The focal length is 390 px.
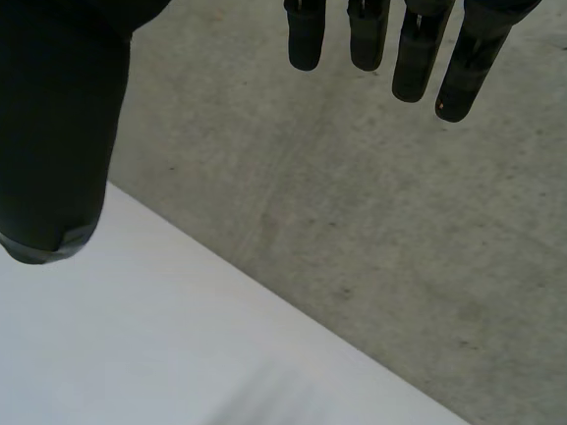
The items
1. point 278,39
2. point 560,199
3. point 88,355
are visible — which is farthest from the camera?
point 278,39

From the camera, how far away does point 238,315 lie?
1.954ft

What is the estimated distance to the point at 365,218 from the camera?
25.98 inches

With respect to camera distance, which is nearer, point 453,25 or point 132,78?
point 453,25

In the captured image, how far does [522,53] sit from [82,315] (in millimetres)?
695

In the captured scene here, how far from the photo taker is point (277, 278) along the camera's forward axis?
723 mm

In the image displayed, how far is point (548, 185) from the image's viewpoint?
56.2 centimetres

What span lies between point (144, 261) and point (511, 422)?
0.628m

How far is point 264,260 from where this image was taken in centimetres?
73.1

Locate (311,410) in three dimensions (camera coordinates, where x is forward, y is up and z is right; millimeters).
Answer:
(482, -247, 34)

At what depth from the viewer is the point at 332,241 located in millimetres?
683

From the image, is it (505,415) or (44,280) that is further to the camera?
(505,415)

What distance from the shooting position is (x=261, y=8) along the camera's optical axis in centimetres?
70.3

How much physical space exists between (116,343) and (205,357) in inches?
4.12

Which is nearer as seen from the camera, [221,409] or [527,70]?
[221,409]

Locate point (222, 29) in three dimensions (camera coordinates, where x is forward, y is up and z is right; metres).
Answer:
(0.735, 0.350, -0.116)

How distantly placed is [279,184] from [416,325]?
13.31 inches

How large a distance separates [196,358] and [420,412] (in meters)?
0.359

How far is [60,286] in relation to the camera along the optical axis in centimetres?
47.6

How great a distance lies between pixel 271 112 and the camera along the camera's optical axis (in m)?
0.709

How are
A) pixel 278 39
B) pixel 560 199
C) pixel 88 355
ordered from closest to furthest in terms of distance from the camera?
1. pixel 88 355
2. pixel 560 199
3. pixel 278 39

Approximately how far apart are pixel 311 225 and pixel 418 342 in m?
0.264

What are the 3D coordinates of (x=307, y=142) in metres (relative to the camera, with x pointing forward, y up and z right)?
(0.689, 0.124, 0.042)
